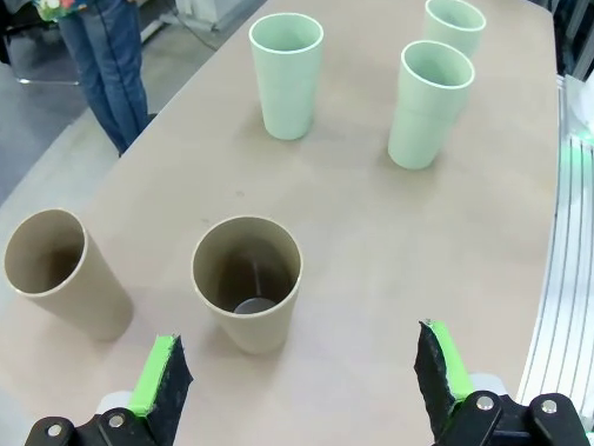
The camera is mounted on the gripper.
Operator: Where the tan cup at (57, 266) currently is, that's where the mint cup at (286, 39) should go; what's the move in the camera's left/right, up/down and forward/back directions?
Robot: Left: 0.238m, down: 0.276m and back: 0.121m
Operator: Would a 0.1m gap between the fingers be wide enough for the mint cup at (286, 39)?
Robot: Yes
